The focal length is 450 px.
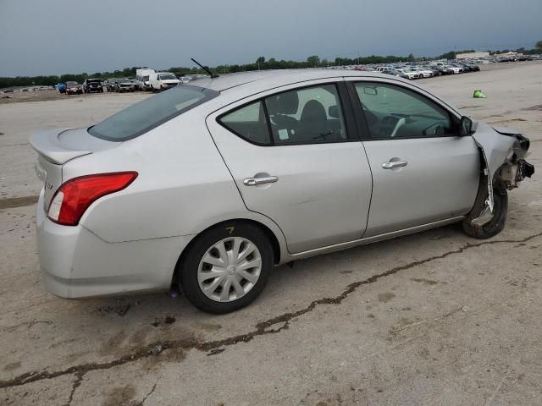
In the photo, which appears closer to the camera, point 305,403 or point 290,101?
point 305,403

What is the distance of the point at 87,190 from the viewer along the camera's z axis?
2572 mm

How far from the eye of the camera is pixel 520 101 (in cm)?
1691

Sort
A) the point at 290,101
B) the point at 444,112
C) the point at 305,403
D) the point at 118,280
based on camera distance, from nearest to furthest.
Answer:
the point at 305,403 < the point at 118,280 < the point at 290,101 < the point at 444,112

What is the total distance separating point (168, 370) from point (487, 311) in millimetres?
2159

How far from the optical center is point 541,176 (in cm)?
638

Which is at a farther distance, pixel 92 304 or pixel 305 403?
pixel 92 304

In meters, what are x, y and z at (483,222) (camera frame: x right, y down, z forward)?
(1.96, 0.18, 4.12)

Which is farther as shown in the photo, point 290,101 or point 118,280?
point 290,101

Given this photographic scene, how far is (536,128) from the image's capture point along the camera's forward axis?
1043 centimetres

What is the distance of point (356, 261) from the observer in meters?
3.96

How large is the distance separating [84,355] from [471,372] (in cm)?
230

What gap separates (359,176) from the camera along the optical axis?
3.36 m

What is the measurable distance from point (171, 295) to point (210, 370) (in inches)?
33.7

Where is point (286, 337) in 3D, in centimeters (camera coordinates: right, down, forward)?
(10, 87, 290)

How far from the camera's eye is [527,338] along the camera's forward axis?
278cm

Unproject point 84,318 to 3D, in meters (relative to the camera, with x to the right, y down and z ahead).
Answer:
(-1.34, 0.83, 3.21)

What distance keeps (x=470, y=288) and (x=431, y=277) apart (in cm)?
30

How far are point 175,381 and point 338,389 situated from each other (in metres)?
0.91

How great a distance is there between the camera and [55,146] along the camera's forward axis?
9.48 ft

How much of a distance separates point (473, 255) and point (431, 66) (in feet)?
197

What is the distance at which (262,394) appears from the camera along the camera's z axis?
2.41 metres

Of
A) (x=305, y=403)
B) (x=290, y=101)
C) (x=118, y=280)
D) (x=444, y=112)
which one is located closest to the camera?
(x=305, y=403)
